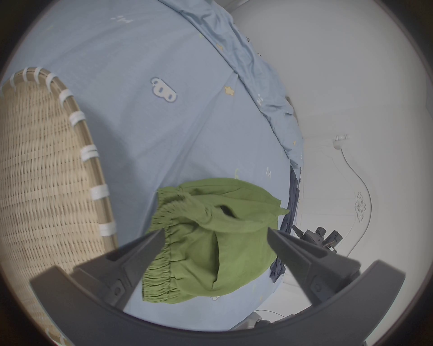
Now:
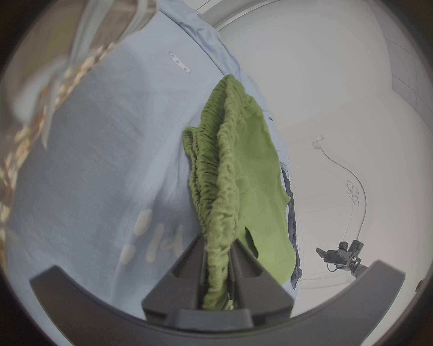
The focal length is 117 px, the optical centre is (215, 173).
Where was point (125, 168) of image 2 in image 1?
[126, 227]
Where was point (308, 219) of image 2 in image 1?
[308, 219]
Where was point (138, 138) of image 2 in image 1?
[129, 207]
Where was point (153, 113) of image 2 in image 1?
[135, 182]
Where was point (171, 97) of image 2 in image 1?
[149, 155]
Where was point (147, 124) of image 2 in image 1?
[133, 194]
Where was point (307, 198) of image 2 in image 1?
[314, 199]
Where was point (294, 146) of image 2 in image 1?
[313, 140]
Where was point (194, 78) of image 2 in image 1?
[180, 105]
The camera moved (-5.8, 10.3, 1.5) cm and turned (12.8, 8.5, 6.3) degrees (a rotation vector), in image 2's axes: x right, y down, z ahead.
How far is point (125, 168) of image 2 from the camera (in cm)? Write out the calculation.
In image 1: (126, 227)
Lens distortion: too large to triangulate
Depth ≈ 6.2 cm
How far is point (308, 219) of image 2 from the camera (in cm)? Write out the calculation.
In image 1: (308, 219)
Lens distortion: too large to triangulate
Depth ≈ 77.2 cm
